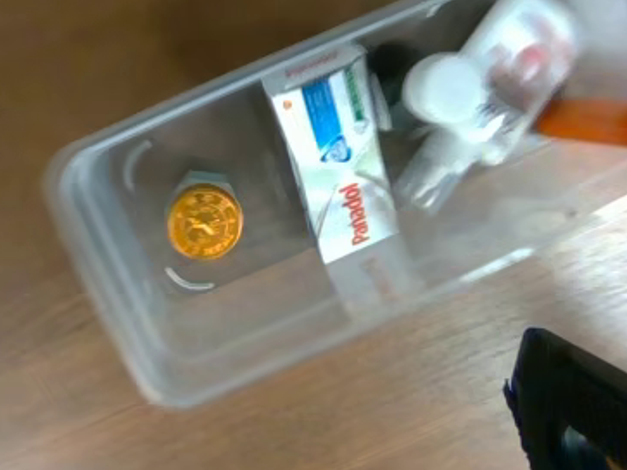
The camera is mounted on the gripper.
Is the container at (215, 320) left or right of the robot hand?
left
